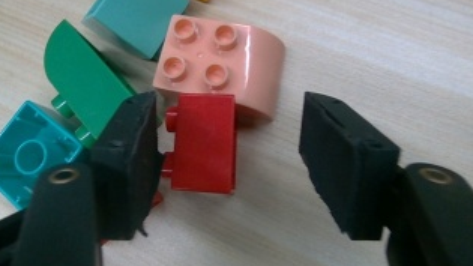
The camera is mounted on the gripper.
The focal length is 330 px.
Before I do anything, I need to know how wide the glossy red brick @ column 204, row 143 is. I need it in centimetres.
1.8 centimetres.
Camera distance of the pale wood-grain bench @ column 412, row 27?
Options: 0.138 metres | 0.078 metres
0.138 metres
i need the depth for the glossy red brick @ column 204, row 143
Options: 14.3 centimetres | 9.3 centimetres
9.3 centimetres
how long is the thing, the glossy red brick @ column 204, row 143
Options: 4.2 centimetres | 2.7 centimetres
2.7 centimetres
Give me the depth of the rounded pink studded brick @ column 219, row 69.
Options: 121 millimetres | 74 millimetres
121 millimetres
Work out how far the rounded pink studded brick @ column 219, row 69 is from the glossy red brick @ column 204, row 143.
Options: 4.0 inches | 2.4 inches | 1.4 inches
1.4 inches
